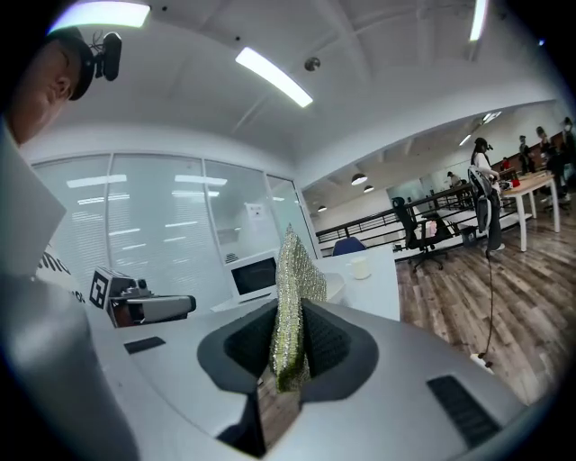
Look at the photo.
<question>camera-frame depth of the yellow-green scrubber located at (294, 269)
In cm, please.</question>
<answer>11.5</answer>
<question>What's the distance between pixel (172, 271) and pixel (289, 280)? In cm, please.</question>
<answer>148.7</answer>
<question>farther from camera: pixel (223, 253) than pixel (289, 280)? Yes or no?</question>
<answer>Yes.</answer>
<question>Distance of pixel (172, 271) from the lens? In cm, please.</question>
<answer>101.7</answer>
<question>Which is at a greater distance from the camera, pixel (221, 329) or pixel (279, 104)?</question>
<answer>pixel (279, 104)</answer>
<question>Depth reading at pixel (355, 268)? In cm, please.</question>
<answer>59.7</answer>
